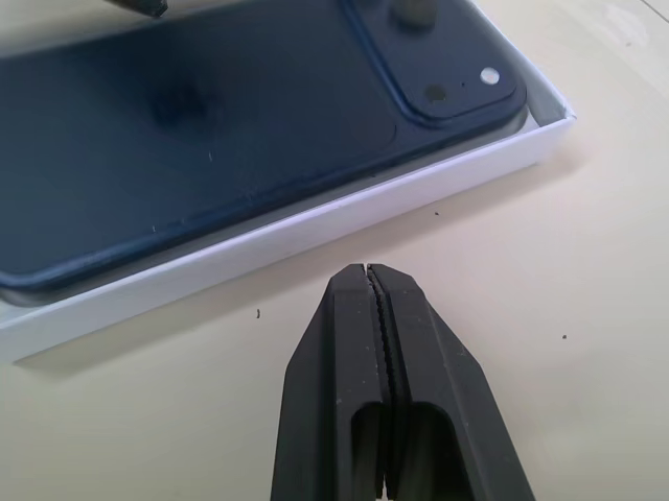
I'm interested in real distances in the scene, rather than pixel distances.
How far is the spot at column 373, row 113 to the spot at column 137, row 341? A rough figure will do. Approximately 10 cm
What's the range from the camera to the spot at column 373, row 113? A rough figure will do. Approximately 13 cm
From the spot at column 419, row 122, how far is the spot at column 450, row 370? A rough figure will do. Approximately 9 cm
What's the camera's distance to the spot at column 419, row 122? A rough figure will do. Approximately 13 cm
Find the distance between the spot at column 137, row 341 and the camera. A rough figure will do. Approximately 12 cm
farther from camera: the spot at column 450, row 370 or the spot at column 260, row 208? The spot at column 260, row 208
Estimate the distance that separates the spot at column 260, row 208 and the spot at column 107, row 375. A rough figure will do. Approximately 6 cm
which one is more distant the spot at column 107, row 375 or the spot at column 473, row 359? The spot at column 107, row 375
